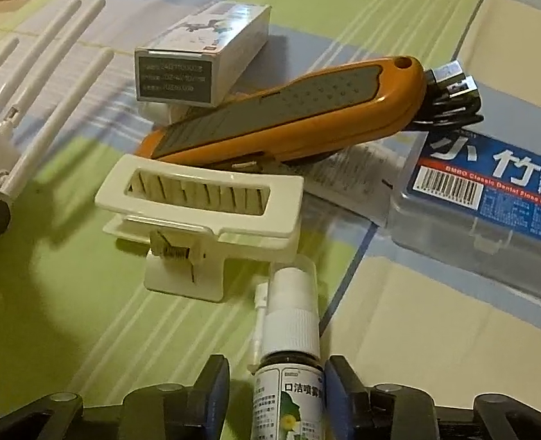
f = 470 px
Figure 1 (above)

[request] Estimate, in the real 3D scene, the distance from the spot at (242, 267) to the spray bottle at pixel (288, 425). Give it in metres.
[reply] about 0.091 m
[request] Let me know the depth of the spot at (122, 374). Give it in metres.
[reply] about 0.176 m
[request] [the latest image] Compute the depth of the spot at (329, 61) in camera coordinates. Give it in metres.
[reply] about 0.291 m
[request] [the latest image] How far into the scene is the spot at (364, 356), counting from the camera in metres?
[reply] about 0.174 m
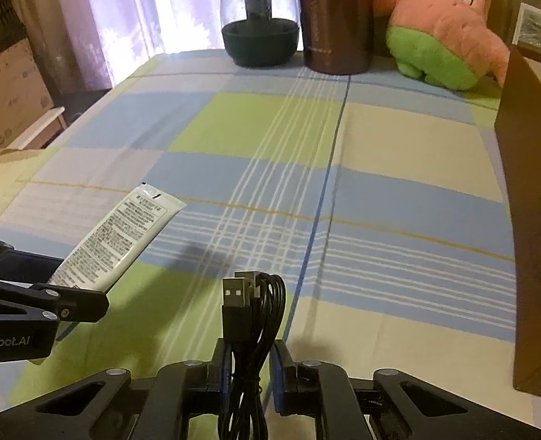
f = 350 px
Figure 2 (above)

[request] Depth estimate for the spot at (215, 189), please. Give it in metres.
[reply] about 0.325 m
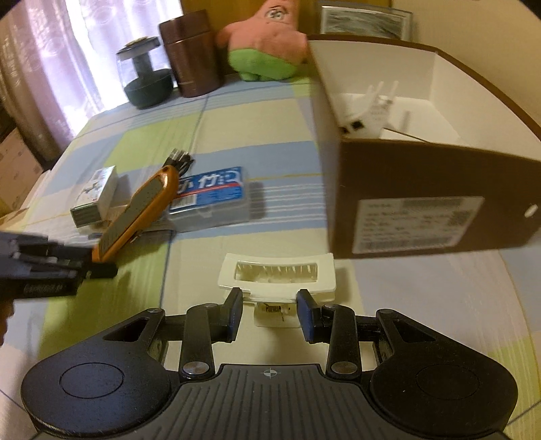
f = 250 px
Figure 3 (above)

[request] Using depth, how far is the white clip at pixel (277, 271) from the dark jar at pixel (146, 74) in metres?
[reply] about 0.563 m
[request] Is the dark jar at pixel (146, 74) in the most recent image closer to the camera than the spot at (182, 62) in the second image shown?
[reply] yes
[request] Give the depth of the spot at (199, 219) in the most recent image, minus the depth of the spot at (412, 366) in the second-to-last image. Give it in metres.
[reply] 0.054 m
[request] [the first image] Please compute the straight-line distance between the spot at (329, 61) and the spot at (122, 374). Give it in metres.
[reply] about 0.218 m
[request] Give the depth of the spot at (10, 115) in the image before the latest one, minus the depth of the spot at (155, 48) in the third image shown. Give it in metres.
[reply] 0.836 m
